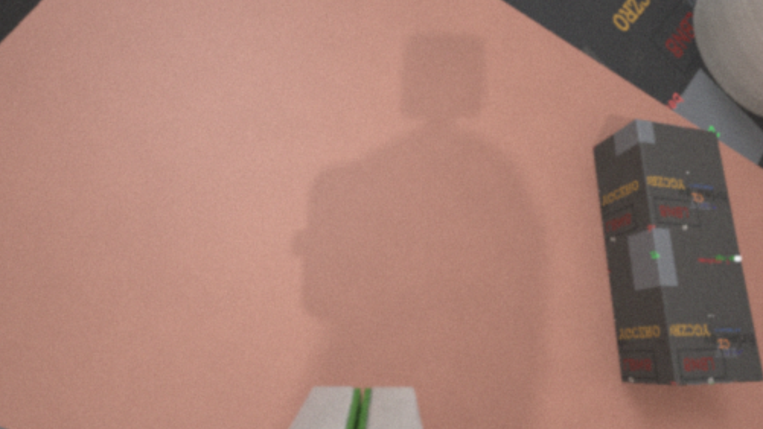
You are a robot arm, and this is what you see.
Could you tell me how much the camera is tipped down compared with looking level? About 68 degrees
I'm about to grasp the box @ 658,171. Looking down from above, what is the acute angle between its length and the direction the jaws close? About 88 degrees
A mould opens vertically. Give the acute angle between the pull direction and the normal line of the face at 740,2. About 75 degrees
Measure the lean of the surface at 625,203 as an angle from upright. About 0 degrees
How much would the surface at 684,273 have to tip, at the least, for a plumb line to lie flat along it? About 90 degrees
